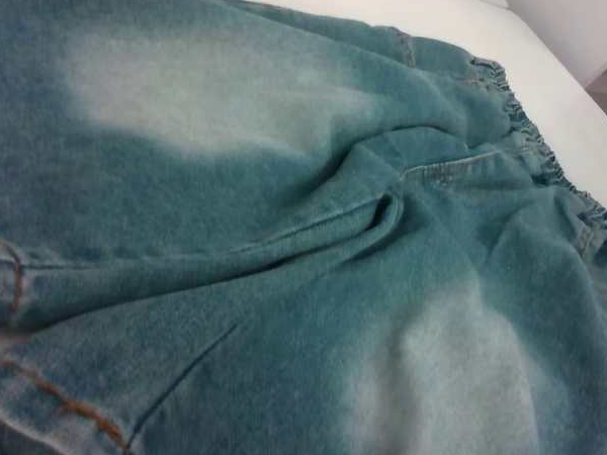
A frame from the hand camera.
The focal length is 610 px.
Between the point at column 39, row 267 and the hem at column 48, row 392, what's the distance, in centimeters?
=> 4.4 cm
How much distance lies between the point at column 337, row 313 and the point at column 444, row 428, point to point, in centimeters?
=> 6.7 cm
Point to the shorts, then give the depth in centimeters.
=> column 290, row 241, 25.6 cm
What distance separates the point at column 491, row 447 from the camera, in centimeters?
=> 27.4 cm
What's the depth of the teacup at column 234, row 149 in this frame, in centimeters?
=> I'd need a view that shows the teacup, and this one doesn't.
